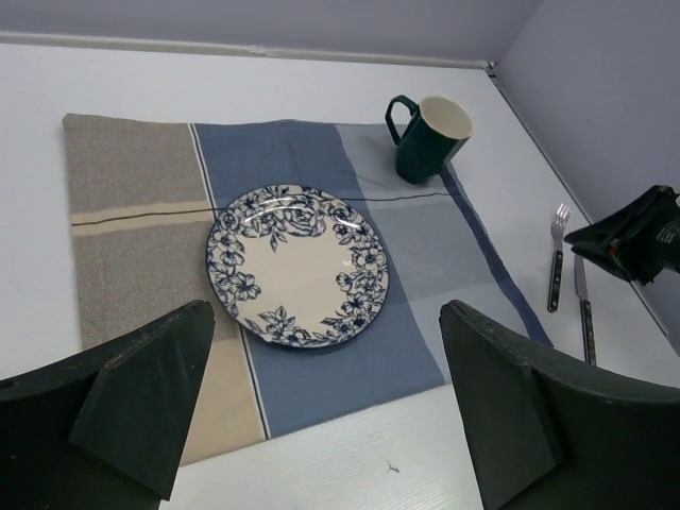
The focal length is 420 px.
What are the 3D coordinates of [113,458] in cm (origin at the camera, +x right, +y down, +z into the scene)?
(-4.8, 4.1, 8.6)

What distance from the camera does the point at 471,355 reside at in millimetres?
119

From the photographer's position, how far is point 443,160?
1.931 feet

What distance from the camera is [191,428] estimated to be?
380 mm

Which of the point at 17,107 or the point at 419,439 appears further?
the point at 17,107

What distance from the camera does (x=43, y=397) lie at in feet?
0.221

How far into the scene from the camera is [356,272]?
514 mm

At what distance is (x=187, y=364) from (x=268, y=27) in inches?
27.10

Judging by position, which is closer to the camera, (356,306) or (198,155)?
(356,306)

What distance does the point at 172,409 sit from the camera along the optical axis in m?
0.116

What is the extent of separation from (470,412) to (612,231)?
465mm

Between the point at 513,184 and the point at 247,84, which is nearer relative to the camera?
the point at 247,84

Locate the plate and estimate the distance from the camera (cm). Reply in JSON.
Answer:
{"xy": [298, 266], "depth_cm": 49.4}

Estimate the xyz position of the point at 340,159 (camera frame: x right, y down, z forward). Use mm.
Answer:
(-4, -146, 601)

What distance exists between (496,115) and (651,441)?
0.854m

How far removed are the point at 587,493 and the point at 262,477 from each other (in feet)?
1.214

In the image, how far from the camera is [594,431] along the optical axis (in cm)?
6.0

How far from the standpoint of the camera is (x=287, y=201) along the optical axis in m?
0.529
